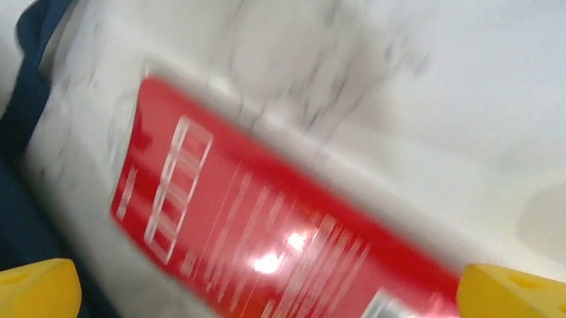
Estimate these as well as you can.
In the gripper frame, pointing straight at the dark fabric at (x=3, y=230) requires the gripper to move down.
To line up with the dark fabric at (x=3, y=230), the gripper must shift left.
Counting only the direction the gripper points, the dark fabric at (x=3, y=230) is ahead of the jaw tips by 93 millimetres.
